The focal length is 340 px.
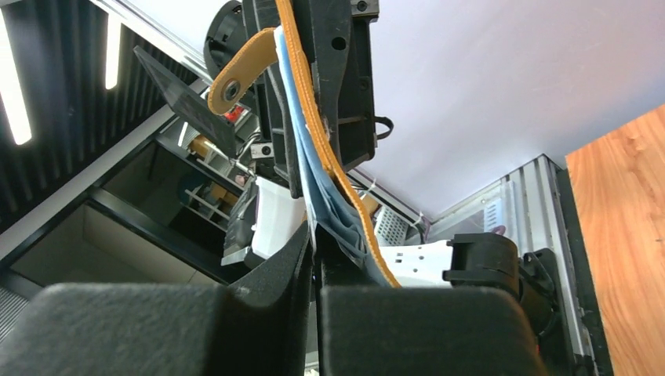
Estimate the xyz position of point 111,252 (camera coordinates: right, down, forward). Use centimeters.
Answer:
(-254.1, 78.0, 390.1)

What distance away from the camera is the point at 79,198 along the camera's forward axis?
3.489 meters

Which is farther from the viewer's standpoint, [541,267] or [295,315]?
[541,267]

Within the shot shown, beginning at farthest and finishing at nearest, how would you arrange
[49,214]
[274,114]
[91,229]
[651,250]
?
[91,229], [49,214], [651,250], [274,114]

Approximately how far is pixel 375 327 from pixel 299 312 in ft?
0.171

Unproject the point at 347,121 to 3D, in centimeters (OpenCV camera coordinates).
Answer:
(1.0, -3.6, 18.5)

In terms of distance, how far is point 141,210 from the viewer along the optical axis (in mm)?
3963

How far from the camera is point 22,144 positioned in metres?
2.723

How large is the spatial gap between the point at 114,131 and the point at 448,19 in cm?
421.6

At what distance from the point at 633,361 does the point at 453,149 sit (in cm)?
41.4

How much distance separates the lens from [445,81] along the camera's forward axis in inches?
22.49

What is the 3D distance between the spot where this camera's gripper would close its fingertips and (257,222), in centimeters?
30.3

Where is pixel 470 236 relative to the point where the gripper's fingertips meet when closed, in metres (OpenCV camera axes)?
(0.174, 0.042, 0.253)

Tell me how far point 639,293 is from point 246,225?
539mm

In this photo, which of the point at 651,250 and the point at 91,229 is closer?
the point at 651,250

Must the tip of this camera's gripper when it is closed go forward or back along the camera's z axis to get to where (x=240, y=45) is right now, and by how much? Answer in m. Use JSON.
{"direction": "forward", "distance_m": 0.112}

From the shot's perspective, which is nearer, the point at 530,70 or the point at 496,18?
the point at 496,18

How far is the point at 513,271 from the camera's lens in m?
0.366

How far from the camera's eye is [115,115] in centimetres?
365.4

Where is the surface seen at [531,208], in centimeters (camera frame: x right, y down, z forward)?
(33.2, 3.8, 55.1)

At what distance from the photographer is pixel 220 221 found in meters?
4.556

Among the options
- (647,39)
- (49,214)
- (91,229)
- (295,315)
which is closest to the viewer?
(295,315)

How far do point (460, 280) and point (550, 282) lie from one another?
0.154m

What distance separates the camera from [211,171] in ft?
14.382

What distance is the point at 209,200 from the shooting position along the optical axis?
14.965ft

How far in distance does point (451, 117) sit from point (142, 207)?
13.789 ft

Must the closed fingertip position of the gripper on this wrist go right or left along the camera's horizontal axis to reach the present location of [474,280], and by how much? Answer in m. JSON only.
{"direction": "right", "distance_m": 0.162}
